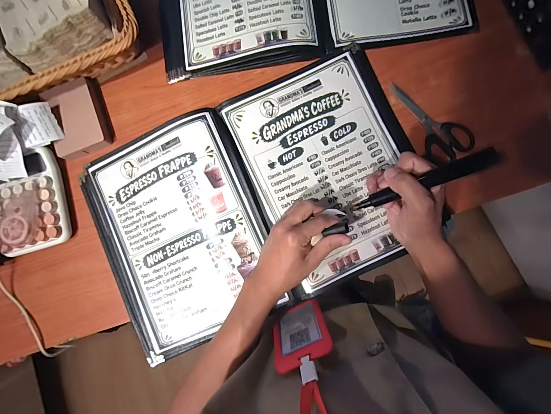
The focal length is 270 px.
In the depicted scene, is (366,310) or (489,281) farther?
(489,281)

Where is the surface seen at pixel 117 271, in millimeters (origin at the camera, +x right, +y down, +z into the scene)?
(-242, 99, 408)

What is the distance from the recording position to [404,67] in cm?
41.1

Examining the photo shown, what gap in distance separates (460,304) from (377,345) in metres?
0.108

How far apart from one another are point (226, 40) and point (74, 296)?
46.4 cm

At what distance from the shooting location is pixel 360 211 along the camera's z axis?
388 millimetres

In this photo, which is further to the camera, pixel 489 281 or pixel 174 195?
pixel 489 281

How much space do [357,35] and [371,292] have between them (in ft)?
1.388

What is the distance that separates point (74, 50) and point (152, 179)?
21.1 cm

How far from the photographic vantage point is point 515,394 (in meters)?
0.250

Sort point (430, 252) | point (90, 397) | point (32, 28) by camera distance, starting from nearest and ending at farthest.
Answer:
point (430, 252), point (32, 28), point (90, 397)

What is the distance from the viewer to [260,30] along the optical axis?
15.73 inches

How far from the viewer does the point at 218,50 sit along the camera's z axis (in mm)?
414

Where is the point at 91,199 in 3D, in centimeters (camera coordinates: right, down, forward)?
(-29.3, -1.1, 42.3)

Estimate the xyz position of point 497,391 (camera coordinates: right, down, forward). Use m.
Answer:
(0.223, 0.186, 0.269)

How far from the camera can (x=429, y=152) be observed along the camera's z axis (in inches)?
15.65

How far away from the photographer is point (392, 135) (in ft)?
1.299

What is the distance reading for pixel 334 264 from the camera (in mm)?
381

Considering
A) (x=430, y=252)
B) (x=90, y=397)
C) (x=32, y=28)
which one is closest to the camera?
(x=430, y=252)

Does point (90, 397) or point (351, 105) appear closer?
point (351, 105)

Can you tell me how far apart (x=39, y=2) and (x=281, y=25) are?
1.080 feet

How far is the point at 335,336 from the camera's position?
1.067ft

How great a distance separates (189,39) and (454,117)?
1.398ft
